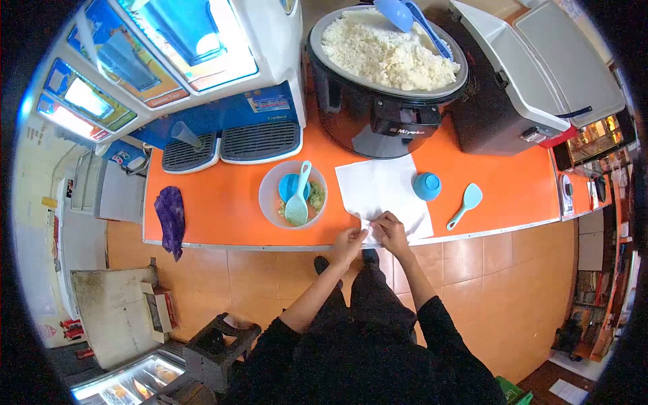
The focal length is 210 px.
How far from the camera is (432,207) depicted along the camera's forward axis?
0.852m

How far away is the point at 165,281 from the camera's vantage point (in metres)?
1.445

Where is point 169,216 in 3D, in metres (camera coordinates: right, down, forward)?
(-0.610, 0.045, 0.608)

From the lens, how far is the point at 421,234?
583 mm

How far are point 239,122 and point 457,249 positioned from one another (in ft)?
5.311

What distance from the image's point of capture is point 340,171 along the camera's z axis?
0.622m

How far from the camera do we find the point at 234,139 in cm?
56.0

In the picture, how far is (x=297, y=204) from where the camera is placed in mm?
549

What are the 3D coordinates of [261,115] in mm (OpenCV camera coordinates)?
(-201, -259, 543)

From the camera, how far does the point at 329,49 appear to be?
361 mm

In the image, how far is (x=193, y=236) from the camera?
59.4cm

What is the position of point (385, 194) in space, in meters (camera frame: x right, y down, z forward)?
(0.161, -0.031, 0.600)

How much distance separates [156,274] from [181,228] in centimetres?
160.5

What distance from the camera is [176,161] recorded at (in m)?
0.560

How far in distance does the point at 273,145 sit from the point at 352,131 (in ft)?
0.759
